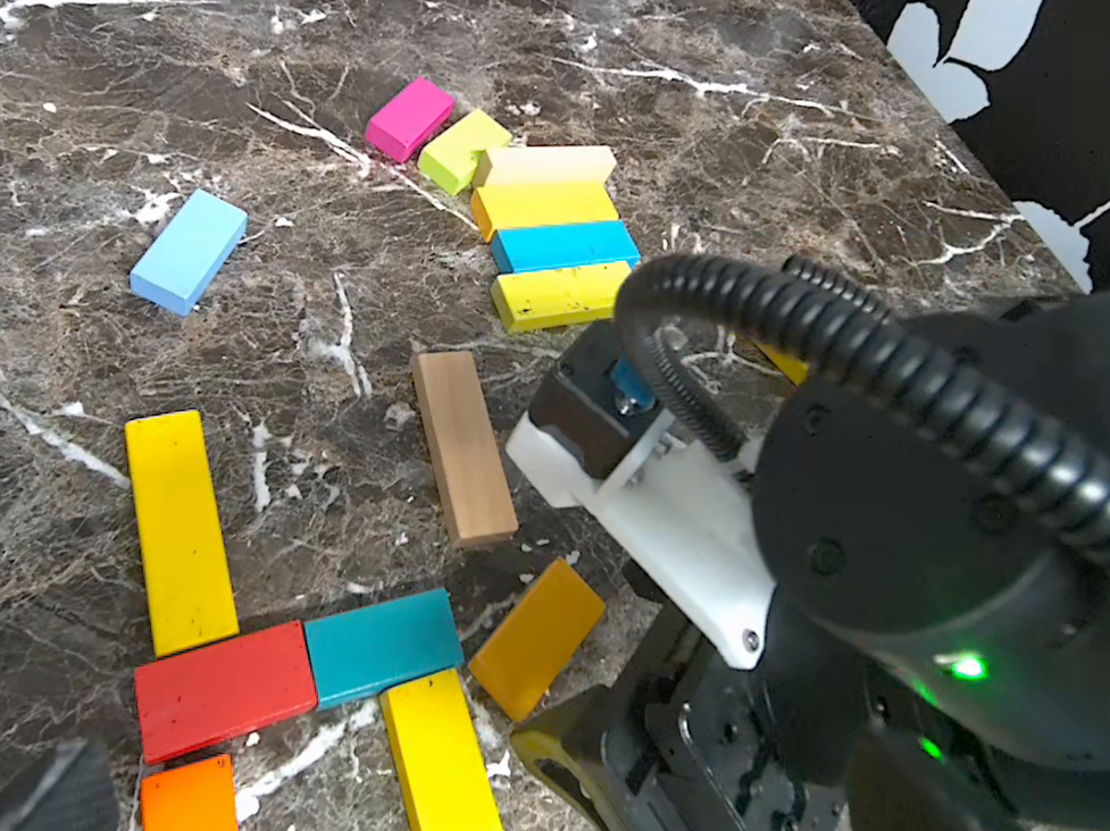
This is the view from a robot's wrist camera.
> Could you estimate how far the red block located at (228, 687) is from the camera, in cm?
27.6 centimeters
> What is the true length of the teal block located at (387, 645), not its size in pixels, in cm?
5.9 centimeters
